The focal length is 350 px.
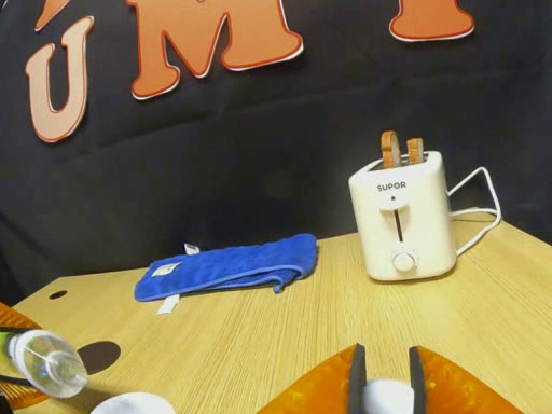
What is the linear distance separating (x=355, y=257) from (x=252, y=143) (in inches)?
12.28

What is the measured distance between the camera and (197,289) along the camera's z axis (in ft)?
1.897

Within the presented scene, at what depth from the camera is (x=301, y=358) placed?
0.325 meters

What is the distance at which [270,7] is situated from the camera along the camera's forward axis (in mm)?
567

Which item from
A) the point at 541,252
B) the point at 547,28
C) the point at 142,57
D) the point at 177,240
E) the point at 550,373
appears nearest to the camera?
the point at 550,373

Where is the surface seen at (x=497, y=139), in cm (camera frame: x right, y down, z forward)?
(42.6, -15.3, 56.2)

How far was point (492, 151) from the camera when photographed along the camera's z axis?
57.4cm

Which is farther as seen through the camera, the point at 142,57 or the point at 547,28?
the point at 142,57

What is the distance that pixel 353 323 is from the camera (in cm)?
36.8

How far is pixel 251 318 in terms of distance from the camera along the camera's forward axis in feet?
1.470

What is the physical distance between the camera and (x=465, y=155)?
59.1 cm

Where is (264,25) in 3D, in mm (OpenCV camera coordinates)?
(-47, -387, 582)

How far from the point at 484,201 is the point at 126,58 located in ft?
2.802

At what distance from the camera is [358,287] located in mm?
460

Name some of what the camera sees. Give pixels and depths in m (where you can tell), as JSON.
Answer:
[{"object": "cloth", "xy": [229, 265], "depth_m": 0.595}, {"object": "toaster", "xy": [401, 225], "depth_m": 0.406}, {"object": "white teacup lid", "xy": [388, 399]}]

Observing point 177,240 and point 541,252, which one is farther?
point 177,240

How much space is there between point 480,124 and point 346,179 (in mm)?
294

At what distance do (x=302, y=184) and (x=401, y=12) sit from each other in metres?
0.428
